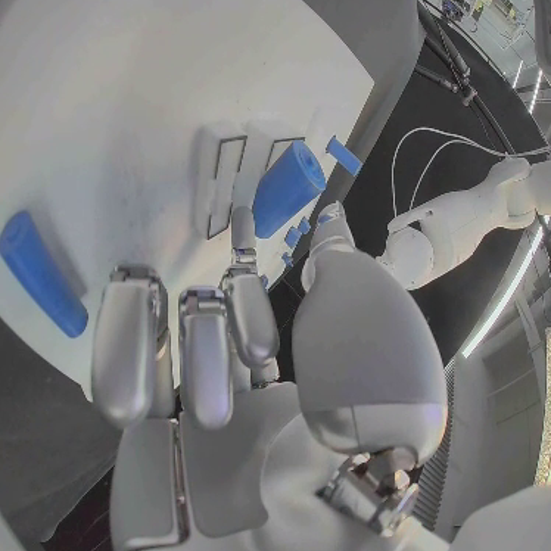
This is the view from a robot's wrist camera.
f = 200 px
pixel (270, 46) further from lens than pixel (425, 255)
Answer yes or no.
no
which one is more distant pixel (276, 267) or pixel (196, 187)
pixel (276, 267)
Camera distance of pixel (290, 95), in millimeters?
115
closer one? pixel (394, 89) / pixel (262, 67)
pixel (262, 67)
